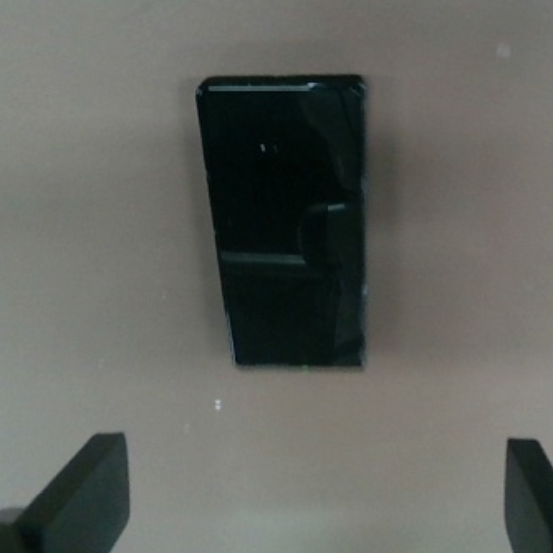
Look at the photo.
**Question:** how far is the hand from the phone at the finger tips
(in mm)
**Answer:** 151

